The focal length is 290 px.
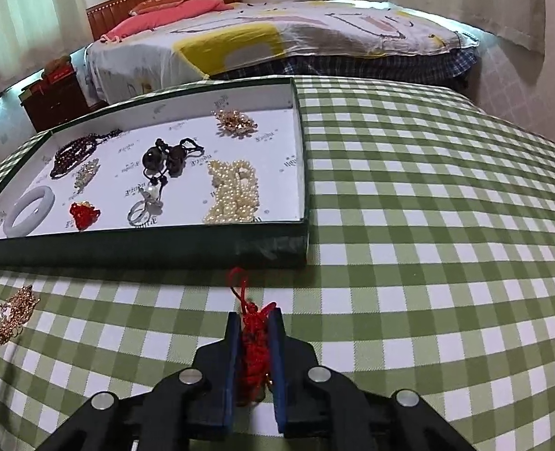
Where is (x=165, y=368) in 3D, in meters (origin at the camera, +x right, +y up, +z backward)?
(-0.051, -0.066, -0.113)

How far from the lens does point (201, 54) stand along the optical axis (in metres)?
0.434

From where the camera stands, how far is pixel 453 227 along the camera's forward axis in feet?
0.531

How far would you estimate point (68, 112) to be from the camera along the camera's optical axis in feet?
5.102

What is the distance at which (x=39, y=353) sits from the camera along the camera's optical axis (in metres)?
0.113

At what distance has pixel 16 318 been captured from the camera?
129 millimetres

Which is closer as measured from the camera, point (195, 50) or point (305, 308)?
point (305, 308)

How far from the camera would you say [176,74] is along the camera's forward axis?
0.435 metres

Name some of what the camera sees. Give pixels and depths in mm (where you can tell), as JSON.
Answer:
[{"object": "table", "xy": [450, 257], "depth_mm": 146}, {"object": "red knotted cord ornament", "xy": [252, 340]}]

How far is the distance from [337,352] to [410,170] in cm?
15.4

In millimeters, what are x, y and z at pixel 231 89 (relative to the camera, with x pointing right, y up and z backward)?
(-45, 144, -274)

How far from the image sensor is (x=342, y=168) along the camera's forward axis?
0.209 meters

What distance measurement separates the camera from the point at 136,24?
1.431 meters

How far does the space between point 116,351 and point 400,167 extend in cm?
22.8

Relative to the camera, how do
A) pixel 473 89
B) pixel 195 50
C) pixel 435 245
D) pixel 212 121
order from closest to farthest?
pixel 435 245
pixel 212 121
pixel 195 50
pixel 473 89

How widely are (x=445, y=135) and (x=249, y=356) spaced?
27.5 cm

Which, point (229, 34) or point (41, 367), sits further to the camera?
point (229, 34)

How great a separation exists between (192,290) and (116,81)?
1088 mm
